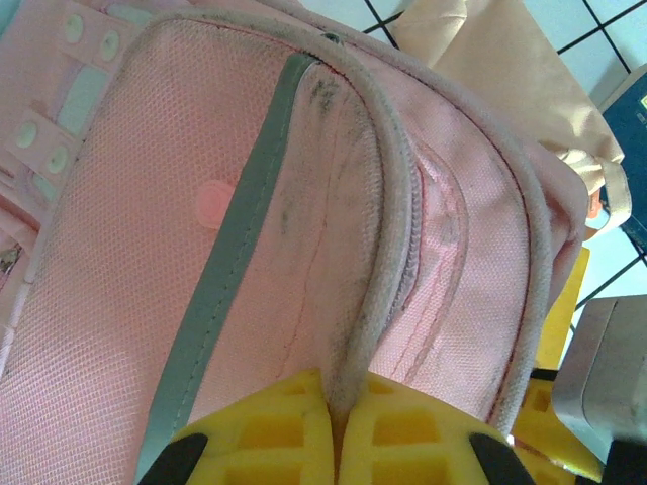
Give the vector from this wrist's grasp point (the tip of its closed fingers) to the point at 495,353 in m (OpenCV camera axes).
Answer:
(0.042, -0.007, 0.006)

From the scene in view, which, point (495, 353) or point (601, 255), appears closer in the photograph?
point (495, 353)

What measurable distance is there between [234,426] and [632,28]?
1.698ft

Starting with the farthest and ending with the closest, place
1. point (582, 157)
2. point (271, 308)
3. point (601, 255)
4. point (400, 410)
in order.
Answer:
point (601, 255), point (582, 157), point (271, 308), point (400, 410)

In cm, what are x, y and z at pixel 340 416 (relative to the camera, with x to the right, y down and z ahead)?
(0.3, 3.1, 7.1)

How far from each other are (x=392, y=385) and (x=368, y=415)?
0.043 ft

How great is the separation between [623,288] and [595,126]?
0.491 ft

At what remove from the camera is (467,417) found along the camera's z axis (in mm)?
69

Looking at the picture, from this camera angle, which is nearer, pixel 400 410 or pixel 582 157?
pixel 400 410

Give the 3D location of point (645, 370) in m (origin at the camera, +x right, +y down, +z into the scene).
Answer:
(0.084, 0.032, 0.103)

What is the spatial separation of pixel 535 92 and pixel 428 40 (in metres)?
0.099

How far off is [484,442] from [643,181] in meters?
0.416

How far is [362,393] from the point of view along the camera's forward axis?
0.078 meters

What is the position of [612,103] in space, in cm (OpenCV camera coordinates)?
(27.1, -13.2, 36.9)

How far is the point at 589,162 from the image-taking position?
314mm

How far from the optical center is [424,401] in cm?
7.5

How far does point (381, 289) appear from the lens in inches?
2.82

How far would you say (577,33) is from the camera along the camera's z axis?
0.380 m

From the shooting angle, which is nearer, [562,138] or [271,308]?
[271,308]

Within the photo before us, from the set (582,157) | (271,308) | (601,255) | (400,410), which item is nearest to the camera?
(400,410)

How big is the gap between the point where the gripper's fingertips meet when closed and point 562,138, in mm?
326

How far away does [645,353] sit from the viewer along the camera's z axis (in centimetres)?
10.5

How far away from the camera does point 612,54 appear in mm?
385

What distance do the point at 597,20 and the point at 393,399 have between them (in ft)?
1.548

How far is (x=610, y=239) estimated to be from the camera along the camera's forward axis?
0.363 meters

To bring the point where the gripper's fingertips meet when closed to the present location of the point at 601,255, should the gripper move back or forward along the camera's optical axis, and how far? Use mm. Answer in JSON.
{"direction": "forward", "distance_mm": 266}
